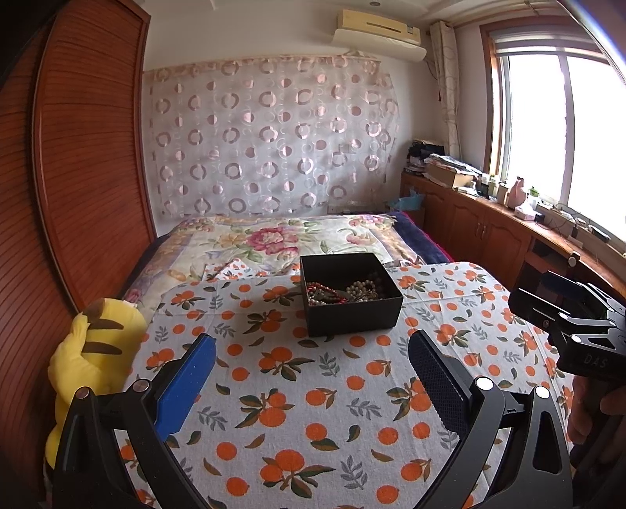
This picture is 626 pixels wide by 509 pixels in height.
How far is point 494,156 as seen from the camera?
1.44m

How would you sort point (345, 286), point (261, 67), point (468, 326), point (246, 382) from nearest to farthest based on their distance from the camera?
1. point (246, 382)
2. point (468, 326)
3. point (345, 286)
4. point (261, 67)

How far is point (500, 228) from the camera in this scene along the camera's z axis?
3.745 feet

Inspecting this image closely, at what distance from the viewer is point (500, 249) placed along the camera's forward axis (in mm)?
1163

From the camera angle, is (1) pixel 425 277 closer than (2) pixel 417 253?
Yes

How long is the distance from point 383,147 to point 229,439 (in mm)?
2356

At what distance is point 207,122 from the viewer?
1.66 m

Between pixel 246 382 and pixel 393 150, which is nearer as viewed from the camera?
pixel 246 382

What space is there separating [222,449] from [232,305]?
0.23 m

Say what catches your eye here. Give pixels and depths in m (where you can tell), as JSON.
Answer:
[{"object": "orange-print cloth", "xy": [313, 384], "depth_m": 0.253}, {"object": "black box", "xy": [350, 300]}]

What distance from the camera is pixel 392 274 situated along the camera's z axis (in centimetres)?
44.8

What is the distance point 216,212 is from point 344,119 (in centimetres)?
143.2

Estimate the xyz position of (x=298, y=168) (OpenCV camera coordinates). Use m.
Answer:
(-0.125, -0.873, 2.025)

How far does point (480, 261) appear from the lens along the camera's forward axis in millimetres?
1349

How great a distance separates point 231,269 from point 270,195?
1360mm

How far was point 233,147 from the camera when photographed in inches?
71.62

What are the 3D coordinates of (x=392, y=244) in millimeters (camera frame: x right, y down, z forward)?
(416, -115, 1209)

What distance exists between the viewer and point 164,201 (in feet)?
6.22
